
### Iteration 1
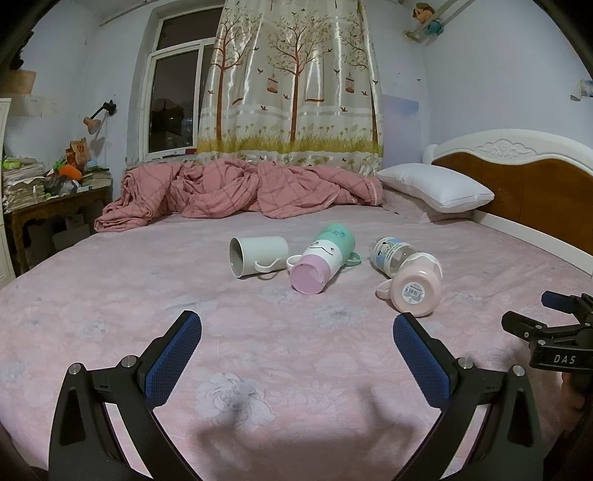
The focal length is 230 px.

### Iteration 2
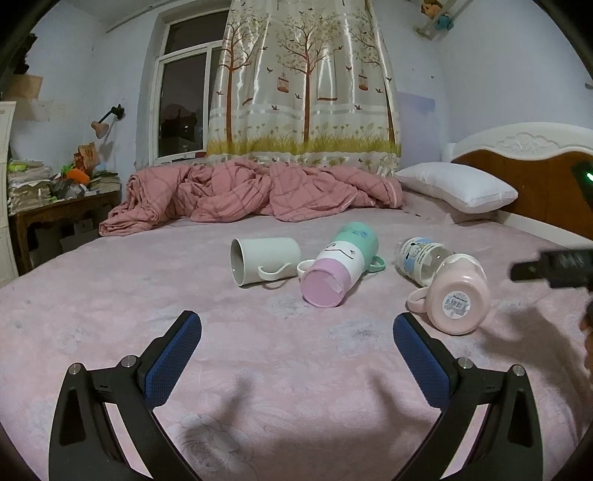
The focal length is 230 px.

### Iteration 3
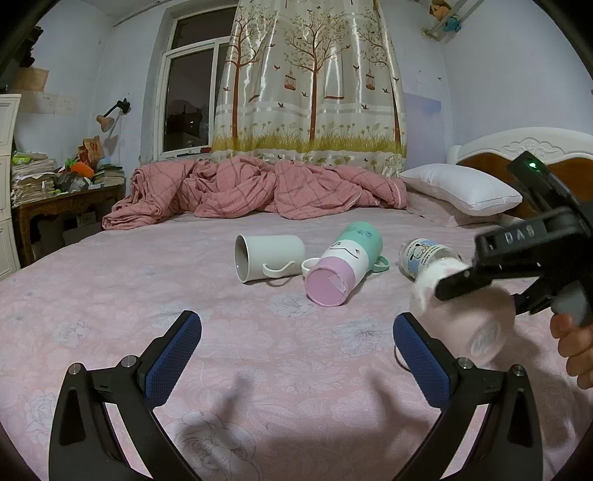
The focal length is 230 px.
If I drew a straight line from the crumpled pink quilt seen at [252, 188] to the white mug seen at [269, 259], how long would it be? 71.0 cm or so.
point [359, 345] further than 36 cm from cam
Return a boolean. False
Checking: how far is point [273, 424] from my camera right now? Roughly 12.6 cm from the viewpoint.
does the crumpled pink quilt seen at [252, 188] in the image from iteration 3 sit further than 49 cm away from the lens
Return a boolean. True
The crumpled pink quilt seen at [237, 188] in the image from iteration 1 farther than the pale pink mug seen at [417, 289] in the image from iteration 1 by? 76.4 cm.
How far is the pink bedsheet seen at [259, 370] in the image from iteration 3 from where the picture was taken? Roughly 18.7 cm.
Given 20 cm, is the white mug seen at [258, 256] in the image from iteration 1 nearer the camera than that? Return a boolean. False
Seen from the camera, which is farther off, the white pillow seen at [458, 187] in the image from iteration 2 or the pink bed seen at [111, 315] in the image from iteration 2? the white pillow
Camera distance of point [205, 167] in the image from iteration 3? About 106.8 cm from the camera.
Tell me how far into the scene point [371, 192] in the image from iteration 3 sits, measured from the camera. 115.0 cm from the camera.
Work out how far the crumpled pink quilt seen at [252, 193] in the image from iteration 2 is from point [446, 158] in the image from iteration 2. Approximately 134.2 cm.
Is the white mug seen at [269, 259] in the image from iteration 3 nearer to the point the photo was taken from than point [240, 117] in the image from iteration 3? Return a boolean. True
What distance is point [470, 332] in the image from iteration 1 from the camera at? It's roughly 23.5 cm from the lens.
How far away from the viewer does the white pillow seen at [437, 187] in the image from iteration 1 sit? It's roughly 84.9 cm from the lens.
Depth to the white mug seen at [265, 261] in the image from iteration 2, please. 36.8 cm.
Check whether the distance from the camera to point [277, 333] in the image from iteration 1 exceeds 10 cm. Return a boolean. True
